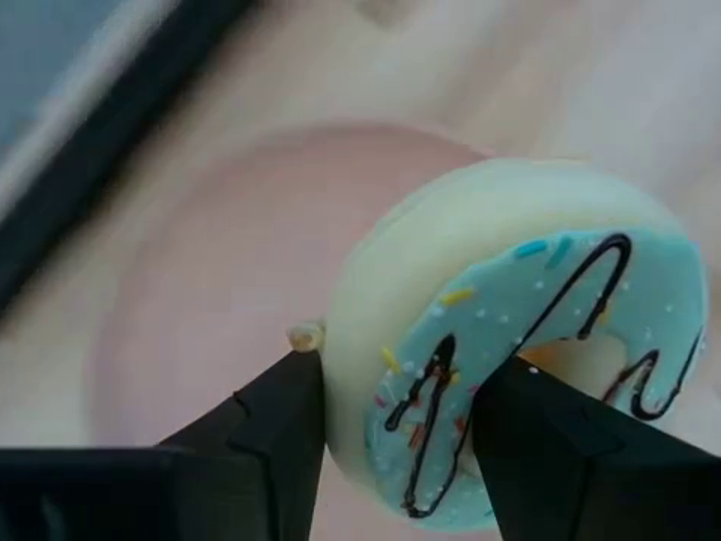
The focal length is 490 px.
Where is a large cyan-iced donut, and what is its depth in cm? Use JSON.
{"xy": [526, 256], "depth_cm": 7.8}
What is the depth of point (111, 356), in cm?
17.8
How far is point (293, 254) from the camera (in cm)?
18.5
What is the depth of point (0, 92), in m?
0.205
